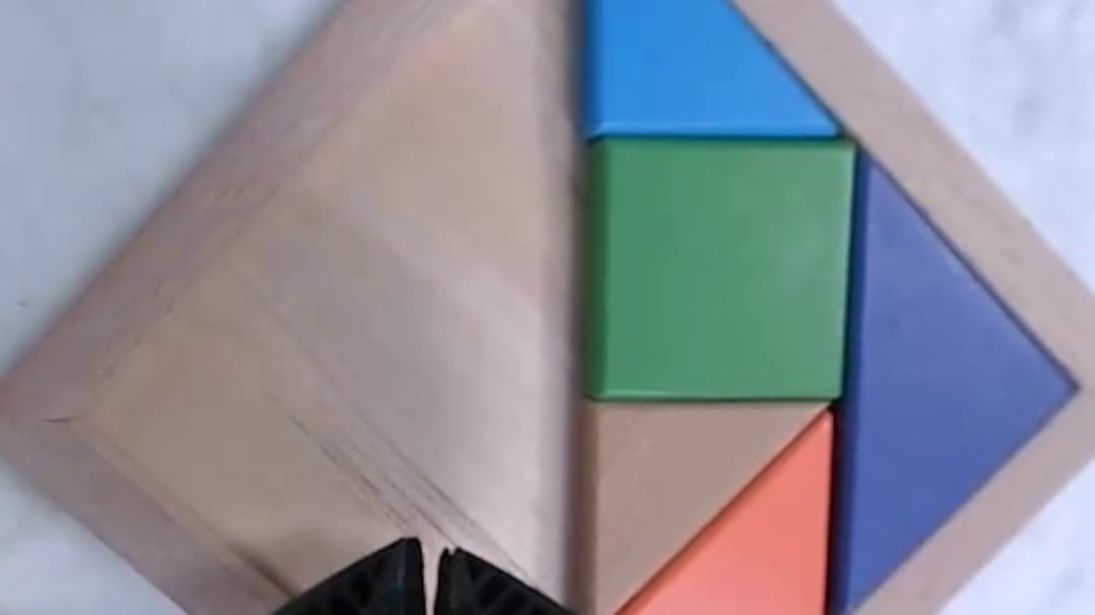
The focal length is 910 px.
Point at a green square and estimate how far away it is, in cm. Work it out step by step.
Location: (718, 236)
Edges: (719, 398), (722, 140)
Size in pixels = √((722 - 719)² + (398 - 140)²) = 258 px
Physical size ≈ 3.5 cm
Depth = focal length × physical size / size in pixels = 910 × 3.5 / 258 = 12.3 cm
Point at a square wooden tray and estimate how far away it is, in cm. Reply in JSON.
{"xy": [317, 368], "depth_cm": 13.0}
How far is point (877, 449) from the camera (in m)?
0.13
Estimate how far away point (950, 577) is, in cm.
13.4
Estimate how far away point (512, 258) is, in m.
0.13
